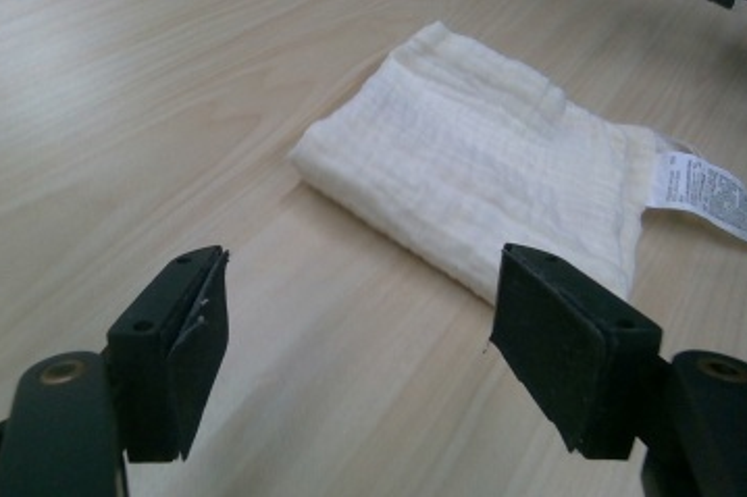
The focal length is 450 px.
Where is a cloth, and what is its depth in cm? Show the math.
Position in the image: (460, 154)
Endpoints: (350, 102), (632, 248)
Size in the image = √((632 − 350)² + (248 − 102)²) = 318 px
Real size ≈ 14.8 cm
Depth = focal length × real size / size in the image = 450 × 14.8 / 318 = 20.9 cm
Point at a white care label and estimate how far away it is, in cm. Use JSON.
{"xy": [696, 188], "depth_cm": 22.0}
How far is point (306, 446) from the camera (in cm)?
14.8
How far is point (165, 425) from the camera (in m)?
0.067
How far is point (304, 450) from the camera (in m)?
0.148
